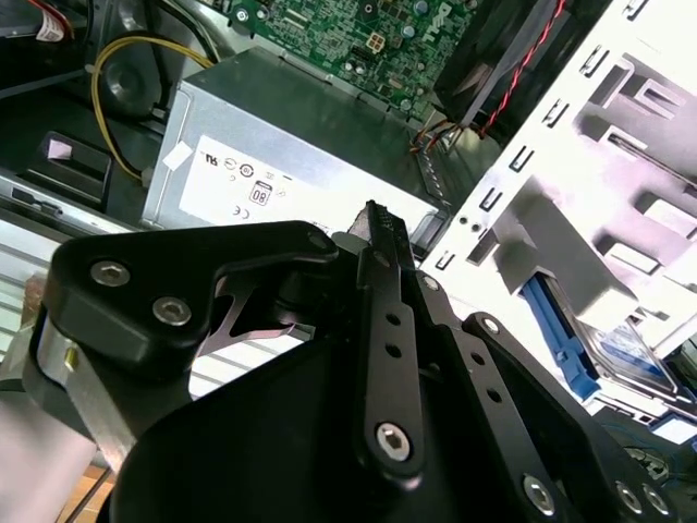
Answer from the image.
Give the depth of the spot at (x=172, y=204) relative to the camera. Answer: about 8.6 inches
Give me the depth of the spot at (x=300, y=252). Answer: about 4.1 inches
Based on this photo, what's the distance between the spot at (x=466, y=243) and the spot at (x=300, y=252)? Answer: about 4.9 inches
Could you tell me how far apart the spot at (x=474, y=288) and the spot at (x=636, y=343) really are? Answer: about 5.7 inches
The spot at (x=455, y=167) to the spot at (x=606, y=124), how far? Answer: about 5.5 inches
